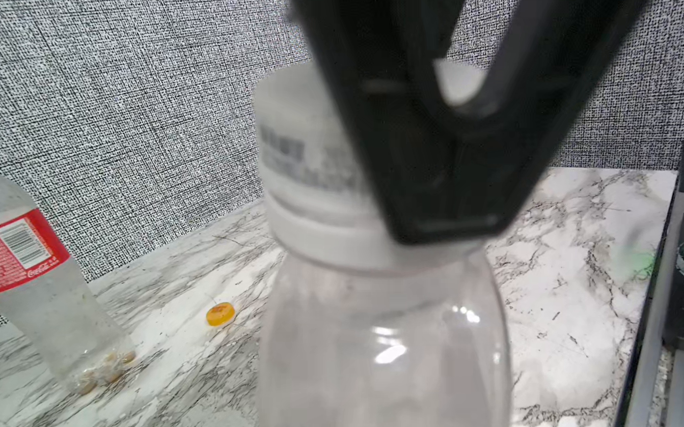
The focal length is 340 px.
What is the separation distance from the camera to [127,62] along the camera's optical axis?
653 mm

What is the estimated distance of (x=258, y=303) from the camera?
0.407m

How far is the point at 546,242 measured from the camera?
1.204ft

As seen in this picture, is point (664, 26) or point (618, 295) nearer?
point (618, 295)

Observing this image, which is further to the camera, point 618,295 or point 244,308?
point 244,308

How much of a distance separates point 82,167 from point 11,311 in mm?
382

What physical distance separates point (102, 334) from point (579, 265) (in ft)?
1.582

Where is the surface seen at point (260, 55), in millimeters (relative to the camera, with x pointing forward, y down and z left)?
(811, -320, 170)

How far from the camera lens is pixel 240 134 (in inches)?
31.84

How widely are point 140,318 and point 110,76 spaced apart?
1.334ft

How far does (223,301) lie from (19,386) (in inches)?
8.20

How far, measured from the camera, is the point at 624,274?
0.293m

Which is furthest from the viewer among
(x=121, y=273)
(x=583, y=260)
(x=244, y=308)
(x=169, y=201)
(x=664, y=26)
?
(x=169, y=201)

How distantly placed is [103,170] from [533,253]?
695mm

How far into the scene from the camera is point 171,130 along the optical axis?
0.715 meters

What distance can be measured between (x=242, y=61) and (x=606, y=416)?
2.676 feet

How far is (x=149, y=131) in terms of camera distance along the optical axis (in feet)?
2.264

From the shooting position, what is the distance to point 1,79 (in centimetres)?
56.7

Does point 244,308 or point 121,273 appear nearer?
point 244,308

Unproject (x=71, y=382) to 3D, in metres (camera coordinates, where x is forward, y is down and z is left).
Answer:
(0.347, 0.152, 0.254)

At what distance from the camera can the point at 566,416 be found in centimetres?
19.7

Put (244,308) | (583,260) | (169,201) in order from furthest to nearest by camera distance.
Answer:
1. (169,201)
2. (244,308)
3. (583,260)

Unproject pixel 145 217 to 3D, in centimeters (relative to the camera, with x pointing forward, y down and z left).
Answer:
(69.2, 1.1, 36.0)
